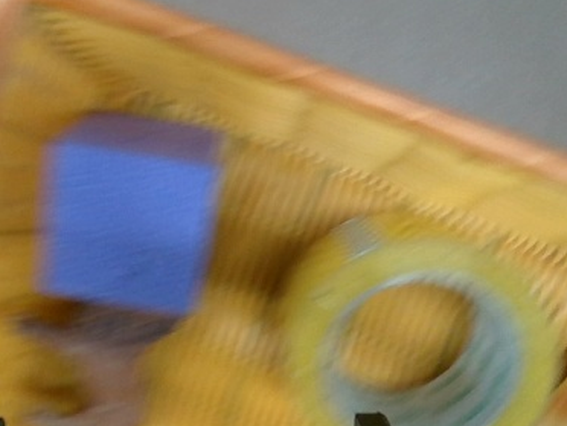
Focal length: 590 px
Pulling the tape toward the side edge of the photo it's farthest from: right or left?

left

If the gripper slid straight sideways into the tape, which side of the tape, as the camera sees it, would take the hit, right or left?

left

